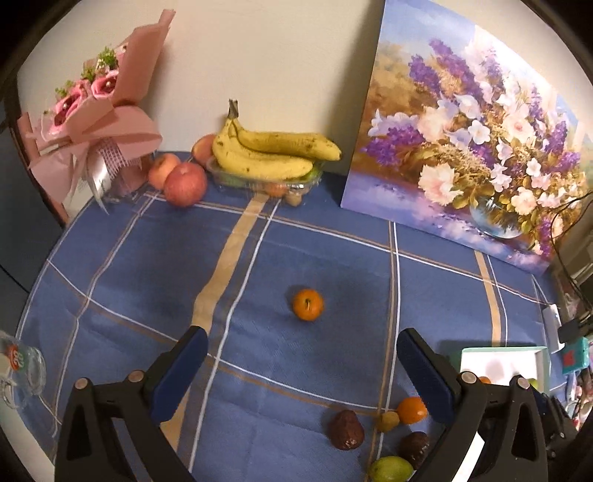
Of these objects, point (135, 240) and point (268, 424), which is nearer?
point (268, 424)

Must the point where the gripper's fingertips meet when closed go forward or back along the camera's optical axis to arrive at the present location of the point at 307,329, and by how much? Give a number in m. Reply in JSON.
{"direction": "forward", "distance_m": 0.122}

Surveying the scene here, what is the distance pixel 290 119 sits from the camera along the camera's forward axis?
34.7cm

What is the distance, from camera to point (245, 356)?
0.746 feet

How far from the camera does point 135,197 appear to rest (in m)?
0.34

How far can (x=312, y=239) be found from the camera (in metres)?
0.33

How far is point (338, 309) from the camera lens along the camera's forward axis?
269 millimetres

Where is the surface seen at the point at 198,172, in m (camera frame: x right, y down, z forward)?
(-0.163, -0.143, 0.322)

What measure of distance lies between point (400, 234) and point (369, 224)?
0.184 ft

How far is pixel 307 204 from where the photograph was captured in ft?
1.20

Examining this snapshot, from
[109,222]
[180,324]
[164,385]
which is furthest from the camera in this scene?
[109,222]

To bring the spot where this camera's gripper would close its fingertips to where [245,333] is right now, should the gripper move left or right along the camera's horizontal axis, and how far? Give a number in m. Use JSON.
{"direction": "left", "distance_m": 0.060}

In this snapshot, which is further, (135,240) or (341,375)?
(135,240)

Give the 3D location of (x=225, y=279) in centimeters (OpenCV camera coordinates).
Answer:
(-9.4, 2.3, 27.6)

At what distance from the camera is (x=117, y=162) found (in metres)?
0.23

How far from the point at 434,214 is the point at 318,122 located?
259 mm

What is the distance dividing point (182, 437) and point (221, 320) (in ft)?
0.49

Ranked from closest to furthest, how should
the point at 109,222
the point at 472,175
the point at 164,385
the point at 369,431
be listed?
1. the point at 164,385
2. the point at 369,431
3. the point at 472,175
4. the point at 109,222

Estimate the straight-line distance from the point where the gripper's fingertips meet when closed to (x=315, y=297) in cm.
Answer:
12.2

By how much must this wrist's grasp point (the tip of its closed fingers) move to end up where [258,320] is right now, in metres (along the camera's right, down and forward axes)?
(-0.047, 0.033, 0.122)

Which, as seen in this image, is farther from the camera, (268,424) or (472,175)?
(472,175)

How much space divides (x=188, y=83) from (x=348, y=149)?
13.62 inches

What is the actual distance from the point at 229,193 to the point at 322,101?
0.23 meters

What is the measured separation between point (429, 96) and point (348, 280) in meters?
0.29

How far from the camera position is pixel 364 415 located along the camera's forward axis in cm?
20.1

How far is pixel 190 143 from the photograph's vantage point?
1.355 ft

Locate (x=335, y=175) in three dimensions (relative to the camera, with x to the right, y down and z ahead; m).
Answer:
(0.071, -0.170, 0.427)
